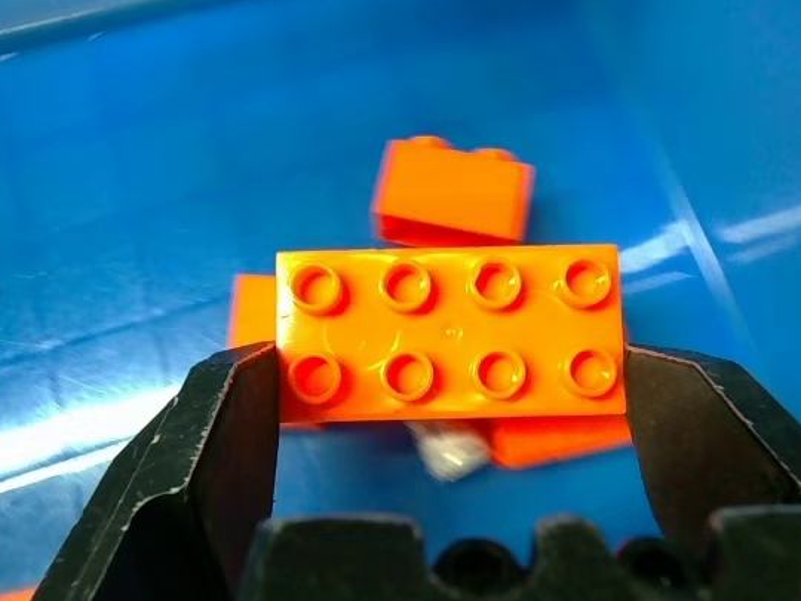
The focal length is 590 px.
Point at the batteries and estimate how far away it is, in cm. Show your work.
Pixel: (447, 450)
Opposite edges: (420, 458), (473, 431)
Size in the image = sqrt((473 - 420)^2 + (458 - 431)^2) = 59 px
Real size ≈ 1.2 cm
Depth = focal length * real size / size in the image = 590 * 1.2 / 59 = 12.0 cm
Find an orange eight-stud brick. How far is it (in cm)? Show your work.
Pixel: (453, 333)
Opposite edges: (276, 335), (623, 330)
Size in the image = sqrt((623 - 276)^2 + (335 - 330)^2) = 347 px
Real size ≈ 5.9 cm
Depth = focal length * real size / size in the image = 590 * 5.9 / 347 = 10.0 cm
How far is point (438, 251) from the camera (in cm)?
10.0
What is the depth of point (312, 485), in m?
0.118
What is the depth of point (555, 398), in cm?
10.0
